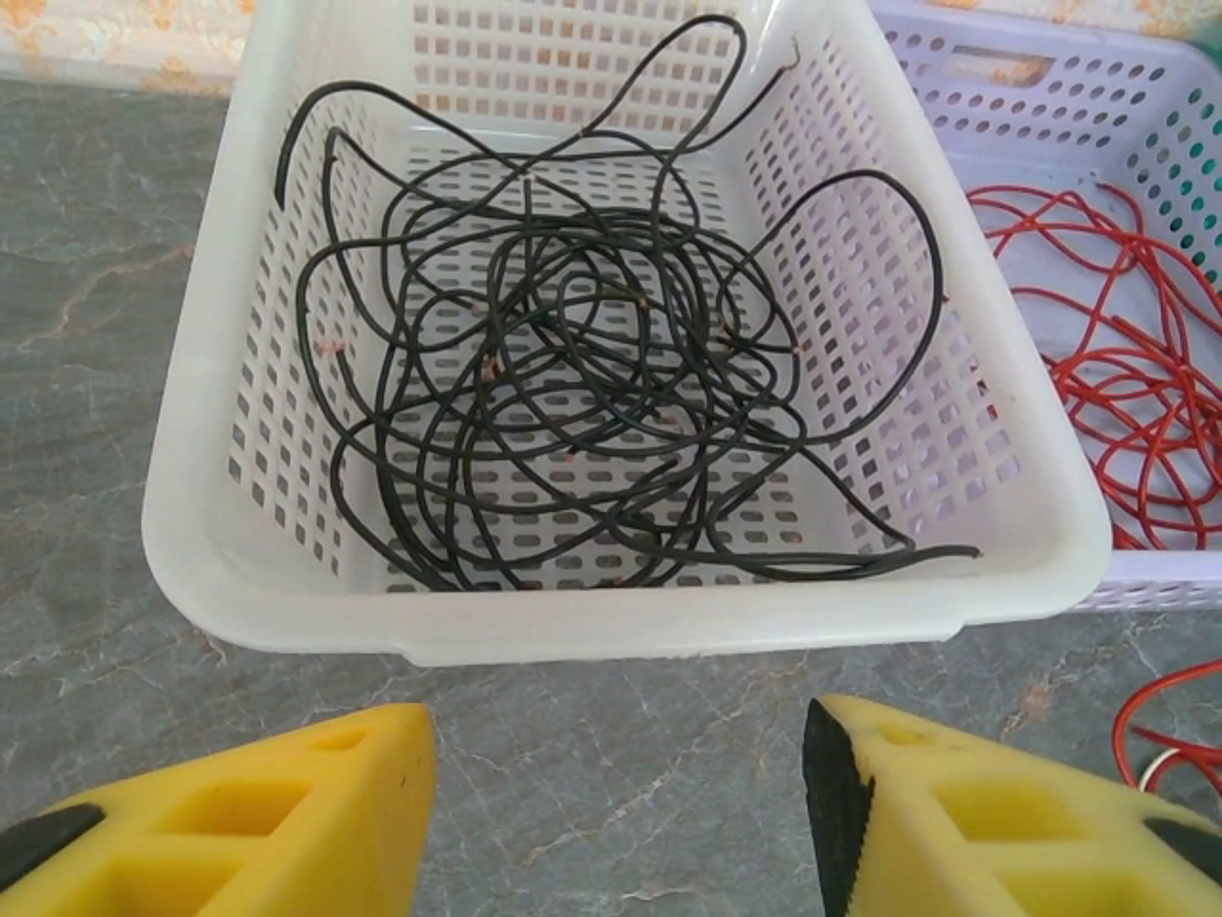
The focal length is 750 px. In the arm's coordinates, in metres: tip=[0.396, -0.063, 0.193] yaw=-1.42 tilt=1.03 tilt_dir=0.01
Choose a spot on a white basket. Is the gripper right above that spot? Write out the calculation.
White basket: pixel (974, 459)
Spot straight below the gripper: (500, 860)
Gap right in the picture ≈ 0.145 m
Gap up in the picture ≈ 0.116 m
Picture right, in the arm's axes = (cos(yaw), sin(yaw)) = (cos(-1.42), sin(-1.42)) = (0.150, -0.989)
Picture up, in the arm's axes = (-sin(yaw), cos(yaw)) = (0.989, 0.150)
Move = gap right × picture right + gap up × picture up = 0.145 × (0.150, -0.989) + 0.116 × (0.989, 0.150) = (0.136, -0.126) m
Target = tip + move = (0.396, -0.063) + (0.136, -0.126) = (0.532, -0.189) m
Length of the move = √(0.136² + (-0.126)²) = 0.185 m
Lined up (within 0.02 m)? 0.185 ≥ 0.02, so no
